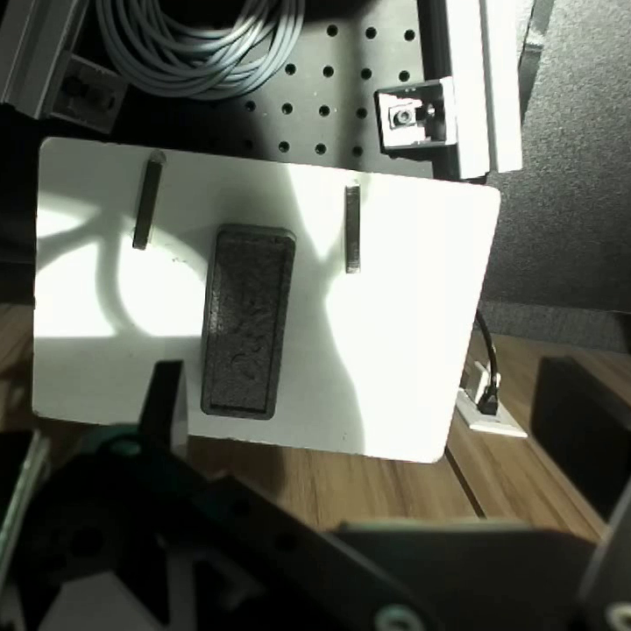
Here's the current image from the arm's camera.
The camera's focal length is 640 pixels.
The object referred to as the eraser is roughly 13 cm long.
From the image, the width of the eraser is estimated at 6 cm.
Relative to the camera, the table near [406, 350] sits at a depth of 44 cm.
